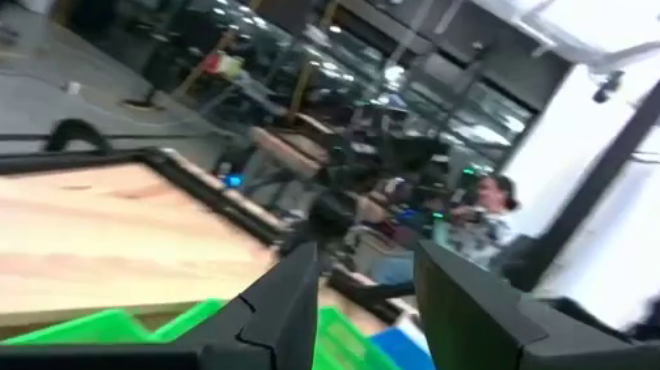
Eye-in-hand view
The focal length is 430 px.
Query: What depth does the camera see the point at 350,45 at?
Result: 12.5 feet
Query: The point at 155,97 farther than the point at 11,94 by?
Result: 4.6 feet
Query: What distance separates the point at 163,93 from the camera?
Result: 12.9 feet
